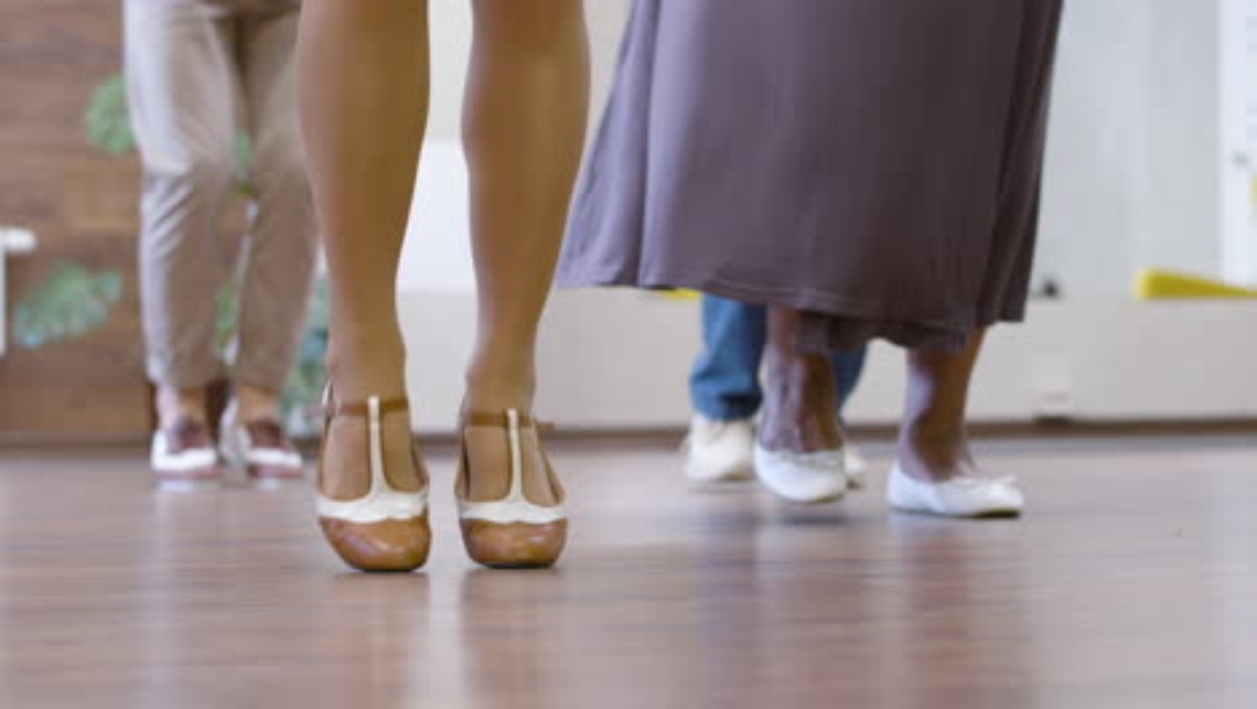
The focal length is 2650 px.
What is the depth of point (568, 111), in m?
2.311
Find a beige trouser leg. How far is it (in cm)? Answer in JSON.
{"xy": [275, 205], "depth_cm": 364.0}
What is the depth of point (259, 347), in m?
3.682
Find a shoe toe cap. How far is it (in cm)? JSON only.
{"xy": [380, 543], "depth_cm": 225.0}
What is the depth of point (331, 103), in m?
2.248
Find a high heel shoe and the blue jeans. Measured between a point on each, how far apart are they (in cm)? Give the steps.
High heel shoe: at (380, 508), depth ≈ 226.5 cm
Blue jeans: at (742, 361), depth ≈ 360.6 cm
Difference across the image ≈ 38.7 cm
Depth difference = 360.6 - 226.5 = 134.1 cm
Distance = √(difference across the image² + depth difference²) = √(38.7² + 134.1²) = 139.6 cm
